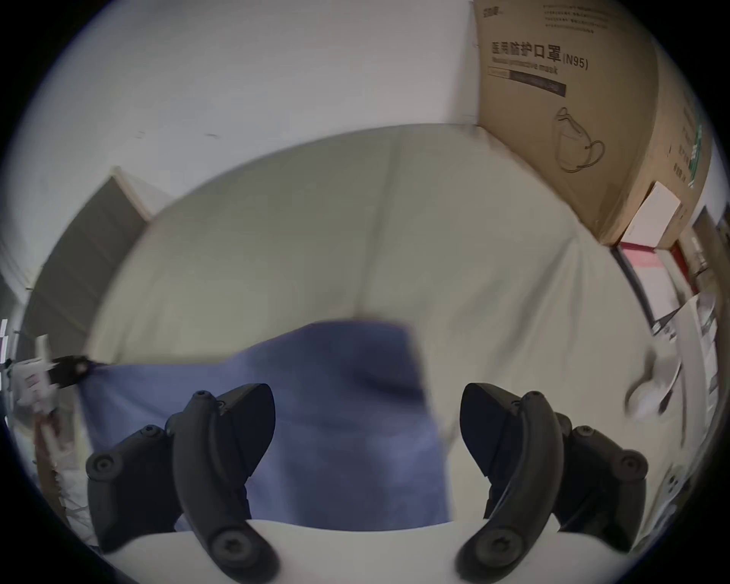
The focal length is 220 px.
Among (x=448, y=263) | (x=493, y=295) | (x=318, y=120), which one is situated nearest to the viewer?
(x=493, y=295)

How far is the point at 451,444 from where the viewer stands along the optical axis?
0.415 ft

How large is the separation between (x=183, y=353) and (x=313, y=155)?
0.520 metres

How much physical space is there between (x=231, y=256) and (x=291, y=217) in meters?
0.114

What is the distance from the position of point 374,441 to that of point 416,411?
0.045 meters

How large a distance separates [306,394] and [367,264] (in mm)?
146

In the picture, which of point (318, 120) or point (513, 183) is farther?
point (318, 120)

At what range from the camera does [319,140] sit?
0.567 m

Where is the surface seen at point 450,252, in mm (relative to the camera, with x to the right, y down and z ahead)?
(94, -44, 223)

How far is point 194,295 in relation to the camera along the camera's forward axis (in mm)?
264

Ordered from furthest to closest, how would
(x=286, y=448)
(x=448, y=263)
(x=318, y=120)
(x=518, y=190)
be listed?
(x=318, y=120)
(x=518, y=190)
(x=448, y=263)
(x=286, y=448)

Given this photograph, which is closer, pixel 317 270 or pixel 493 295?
pixel 493 295

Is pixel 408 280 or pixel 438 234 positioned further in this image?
pixel 438 234

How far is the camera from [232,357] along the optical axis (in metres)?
0.197

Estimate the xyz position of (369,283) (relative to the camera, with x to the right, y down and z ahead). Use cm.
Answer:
(0.4, -0.9, 21.8)

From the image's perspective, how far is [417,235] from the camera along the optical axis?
244 mm

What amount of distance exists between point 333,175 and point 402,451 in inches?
16.98

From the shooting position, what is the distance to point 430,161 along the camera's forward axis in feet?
1.156

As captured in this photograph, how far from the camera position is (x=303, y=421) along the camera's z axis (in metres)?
0.170

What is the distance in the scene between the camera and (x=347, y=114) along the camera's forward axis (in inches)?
20.75

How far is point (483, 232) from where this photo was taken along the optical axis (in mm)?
231

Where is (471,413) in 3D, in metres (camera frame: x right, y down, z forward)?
(0.054, 0.061, 0.090)

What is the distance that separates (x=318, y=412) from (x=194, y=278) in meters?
0.301
